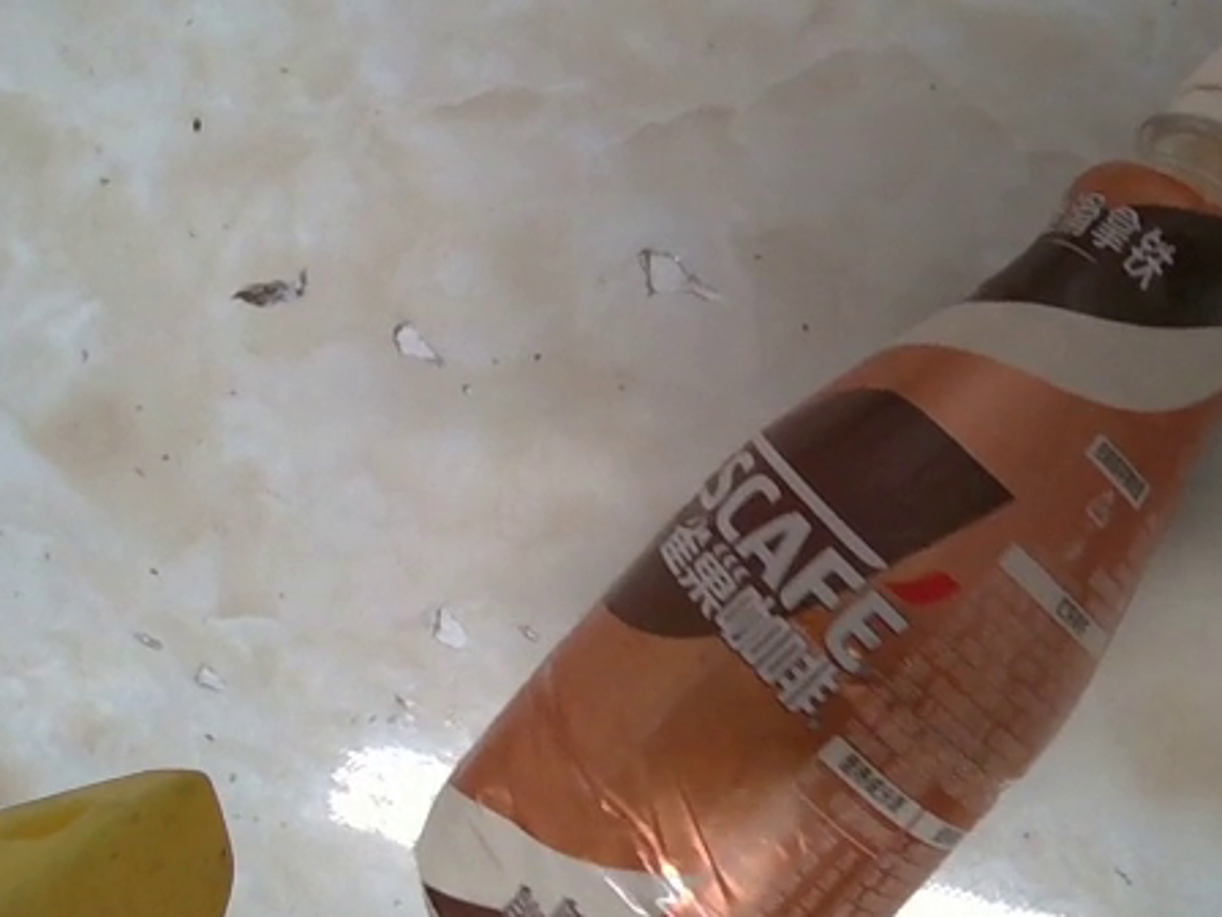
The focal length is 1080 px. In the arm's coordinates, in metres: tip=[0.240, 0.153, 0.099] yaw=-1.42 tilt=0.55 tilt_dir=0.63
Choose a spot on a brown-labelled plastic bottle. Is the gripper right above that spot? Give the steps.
Brown-labelled plastic bottle: pixel (880, 624)
Where the gripper would land: (795, 770)
Error right in the picture ≈ 0.008 m
Error up in the picture ≈ 0.015 m
Picture right, in the arm's axes = (cos(yaw), sin(yaw)) = (cos(-1.42), sin(-1.42)) = (0.150, -0.989)
Picture up, in the arm's axes = (-sin(yaw), cos(yaw)) = (0.989, 0.150)
Move = error right × picture right + error up × picture up = 0.008 × (0.150, -0.989) + 0.015 × (0.989, 0.150) = (0.016, -0.006) m
Target = tip + move = (0.240, 0.153) + (0.016, -0.006) = (0.256, 0.147) m
Length of the move = √(0.016² + (-0.006)²) = 0.017 m
Lined up (within 0.02 m)? 0.017 < 0.02, so yes
